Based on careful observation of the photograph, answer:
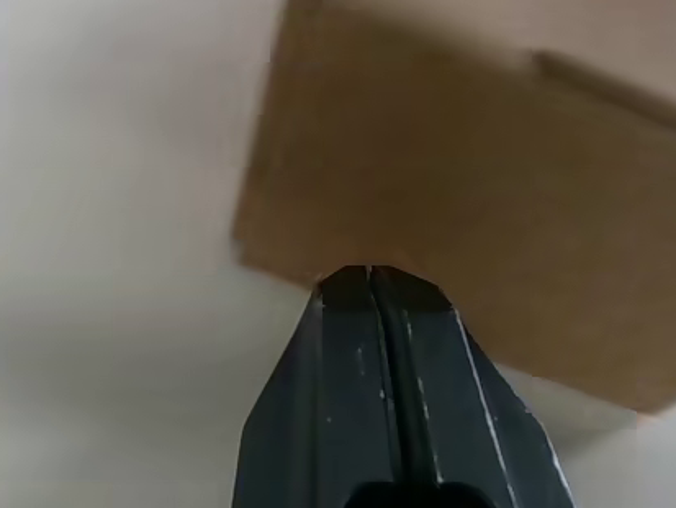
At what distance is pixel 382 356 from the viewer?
0.067m

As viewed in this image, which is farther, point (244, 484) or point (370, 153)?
point (370, 153)

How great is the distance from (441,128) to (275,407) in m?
0.036

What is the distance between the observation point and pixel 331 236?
0.098 metres

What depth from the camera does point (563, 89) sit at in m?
0.071

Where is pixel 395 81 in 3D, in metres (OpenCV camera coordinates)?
(0.006, -0.020, 0.073)

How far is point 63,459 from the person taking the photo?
8.3 cm

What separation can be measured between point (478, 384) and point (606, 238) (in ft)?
0.116

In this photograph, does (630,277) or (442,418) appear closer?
(442,418)

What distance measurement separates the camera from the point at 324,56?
2.97 inches

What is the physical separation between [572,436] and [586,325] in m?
0.019

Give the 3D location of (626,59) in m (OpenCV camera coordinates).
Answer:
(0.036, -0.024, 0.079)

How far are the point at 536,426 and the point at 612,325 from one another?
0.046m

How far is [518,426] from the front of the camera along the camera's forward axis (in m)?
0.061

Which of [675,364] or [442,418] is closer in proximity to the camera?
[442,418]

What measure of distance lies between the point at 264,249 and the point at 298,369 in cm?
4.1

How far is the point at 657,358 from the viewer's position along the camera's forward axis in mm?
105

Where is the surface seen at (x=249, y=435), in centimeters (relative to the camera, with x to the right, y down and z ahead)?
(-0.9, 1.8, 6.4)

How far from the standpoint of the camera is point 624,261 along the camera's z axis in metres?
0.089

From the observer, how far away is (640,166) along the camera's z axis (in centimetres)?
7.7
